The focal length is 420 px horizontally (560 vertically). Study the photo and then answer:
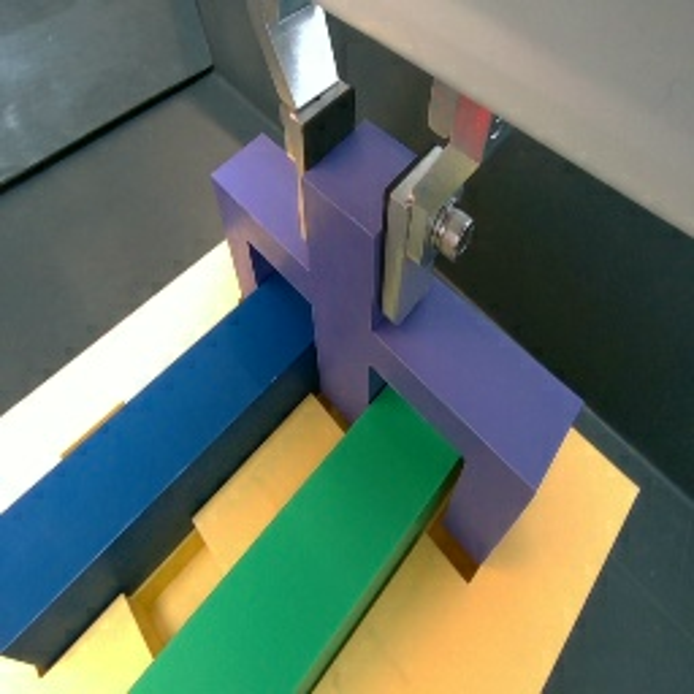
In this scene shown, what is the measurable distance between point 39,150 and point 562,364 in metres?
0.45

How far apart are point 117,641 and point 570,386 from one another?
26.8cm

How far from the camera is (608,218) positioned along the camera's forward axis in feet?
0.74

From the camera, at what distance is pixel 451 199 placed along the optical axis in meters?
0.11

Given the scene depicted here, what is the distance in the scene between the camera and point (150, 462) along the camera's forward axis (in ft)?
0.54

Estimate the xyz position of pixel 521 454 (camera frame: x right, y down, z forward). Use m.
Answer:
(0.054, 0.024, 0.125)

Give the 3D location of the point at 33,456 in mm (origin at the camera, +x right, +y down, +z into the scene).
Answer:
(-143, 39, 196)

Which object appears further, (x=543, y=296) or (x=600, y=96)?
(x=543, y=296)

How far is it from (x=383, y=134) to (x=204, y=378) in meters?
0.11

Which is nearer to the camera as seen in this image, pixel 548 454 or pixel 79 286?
pixel 548 454

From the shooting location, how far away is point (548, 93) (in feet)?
0.22

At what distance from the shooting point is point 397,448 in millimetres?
166

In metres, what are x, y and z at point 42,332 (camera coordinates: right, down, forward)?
(-0.210, -0.008, 0.295)

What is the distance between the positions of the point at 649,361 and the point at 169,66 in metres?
0.45

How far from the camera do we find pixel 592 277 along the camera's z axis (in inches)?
9.57

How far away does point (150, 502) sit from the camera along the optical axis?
159 mm

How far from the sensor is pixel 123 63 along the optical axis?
404 millimetres

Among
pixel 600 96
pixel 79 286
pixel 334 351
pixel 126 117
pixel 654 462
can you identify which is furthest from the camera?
pixel 126 117

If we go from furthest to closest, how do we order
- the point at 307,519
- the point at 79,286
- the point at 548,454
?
1. the point at 79,286
2. the point at 307,519
3. the point at 548,454

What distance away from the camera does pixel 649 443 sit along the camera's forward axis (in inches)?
9.75

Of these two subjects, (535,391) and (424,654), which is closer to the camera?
(535,391)

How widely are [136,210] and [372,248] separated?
0.979 ft

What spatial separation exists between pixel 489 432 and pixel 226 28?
399 millimetres
